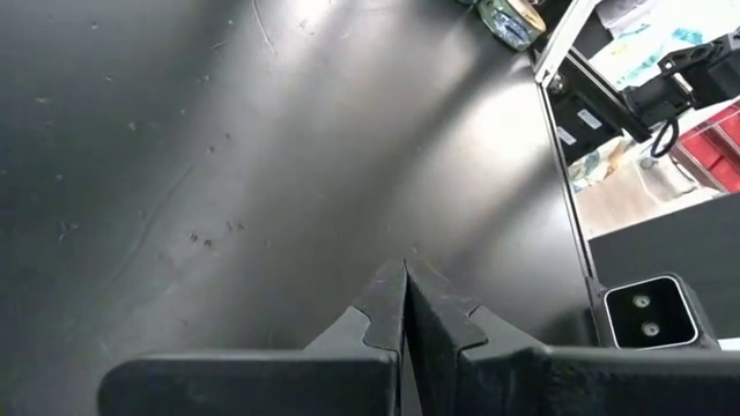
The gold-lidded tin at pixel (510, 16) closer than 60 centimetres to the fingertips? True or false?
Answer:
true
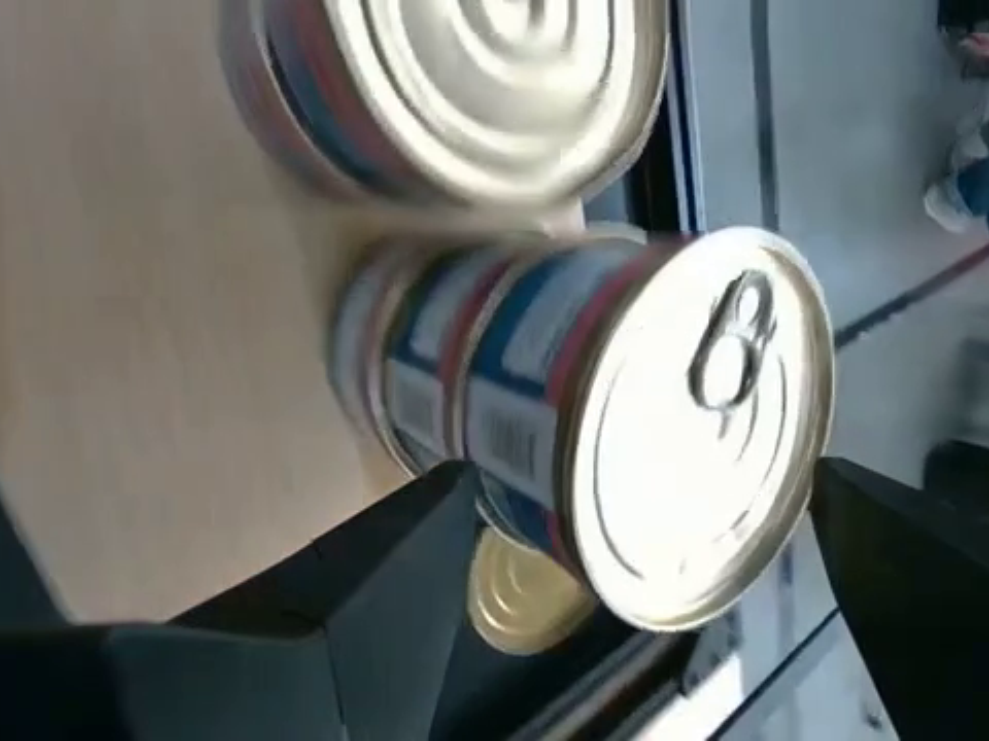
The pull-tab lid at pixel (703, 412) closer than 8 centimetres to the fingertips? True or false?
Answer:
true
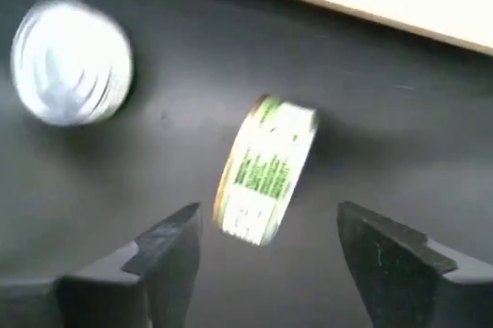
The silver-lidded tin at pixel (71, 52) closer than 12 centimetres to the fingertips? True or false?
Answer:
false
